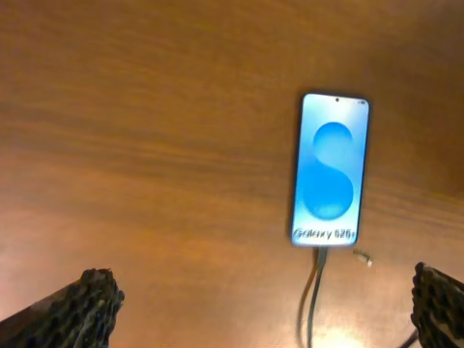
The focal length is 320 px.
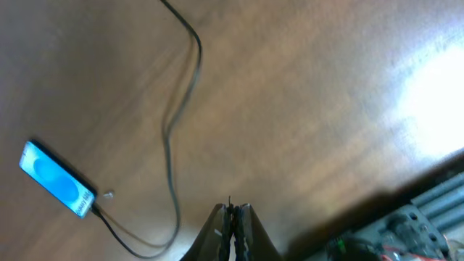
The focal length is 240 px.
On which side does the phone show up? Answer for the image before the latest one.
right
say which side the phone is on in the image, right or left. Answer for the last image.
left
